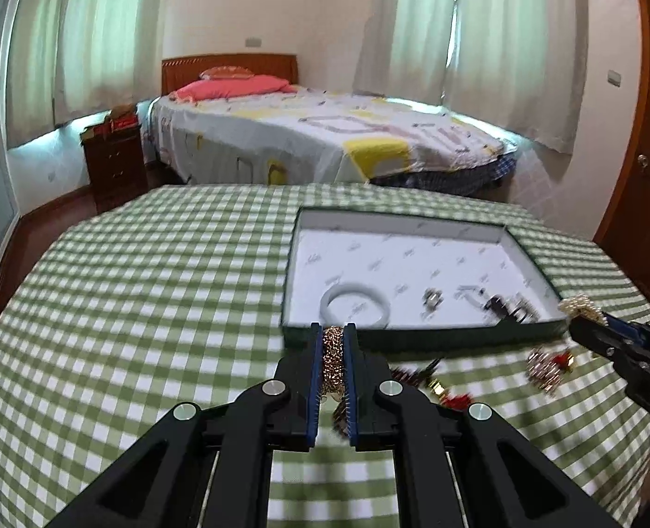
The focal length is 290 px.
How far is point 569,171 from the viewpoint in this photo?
1151 millimetres

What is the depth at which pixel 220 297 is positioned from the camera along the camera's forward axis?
0.286 meters

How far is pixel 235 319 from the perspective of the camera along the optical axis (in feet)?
0.870

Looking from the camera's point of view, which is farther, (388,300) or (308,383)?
(388,300)

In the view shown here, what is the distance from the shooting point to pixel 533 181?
135.8 centimetres

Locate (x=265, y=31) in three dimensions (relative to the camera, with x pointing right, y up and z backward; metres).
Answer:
(-0.591, 2.209, -2.015)

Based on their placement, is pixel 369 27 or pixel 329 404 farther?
pixel 369 27

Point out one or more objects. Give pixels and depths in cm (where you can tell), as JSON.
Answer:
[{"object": "green-checked tablecloth", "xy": [147, 311], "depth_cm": 25.8}, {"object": "gold chain bracelet", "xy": [333, 357]}]

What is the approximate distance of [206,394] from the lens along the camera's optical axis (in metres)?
0.197

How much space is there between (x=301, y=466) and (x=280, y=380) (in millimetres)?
131

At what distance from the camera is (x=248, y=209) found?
0.441m

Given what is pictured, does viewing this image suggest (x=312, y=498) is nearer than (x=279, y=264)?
Yes

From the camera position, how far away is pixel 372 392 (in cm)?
7.4

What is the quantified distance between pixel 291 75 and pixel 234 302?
114.11 inches

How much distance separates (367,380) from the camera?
3.08 inches

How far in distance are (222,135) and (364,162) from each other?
58.6 centimetres

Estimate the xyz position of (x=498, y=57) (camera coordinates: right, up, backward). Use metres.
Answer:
(1.002, 1.209, -1.114)

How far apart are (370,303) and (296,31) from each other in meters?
3.090
